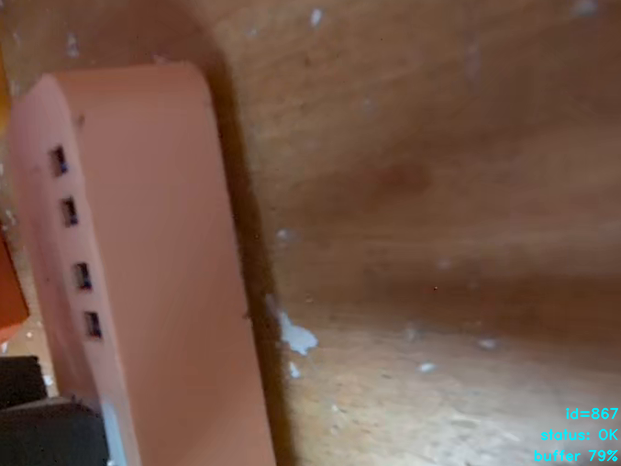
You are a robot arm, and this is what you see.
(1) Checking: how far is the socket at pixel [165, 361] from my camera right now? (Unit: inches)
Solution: approx. 4.8 in
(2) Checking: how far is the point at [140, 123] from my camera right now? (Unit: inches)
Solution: approx. 4.9 in
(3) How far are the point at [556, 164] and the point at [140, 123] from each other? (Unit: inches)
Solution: approx. 3.0 in
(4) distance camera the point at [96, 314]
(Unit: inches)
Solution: approx. 4.8 in
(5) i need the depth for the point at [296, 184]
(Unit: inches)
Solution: approx. 4.9 in
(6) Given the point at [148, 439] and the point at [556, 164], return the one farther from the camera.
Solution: the point at [148, 439]
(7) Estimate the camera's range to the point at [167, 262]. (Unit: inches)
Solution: approx. 4.9 in
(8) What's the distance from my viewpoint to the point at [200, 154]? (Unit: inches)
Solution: approx. 5.1 in
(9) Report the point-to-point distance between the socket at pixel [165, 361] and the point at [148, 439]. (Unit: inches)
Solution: approx. 0.6 in
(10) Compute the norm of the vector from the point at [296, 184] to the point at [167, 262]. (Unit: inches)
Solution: approx. 1.2 in
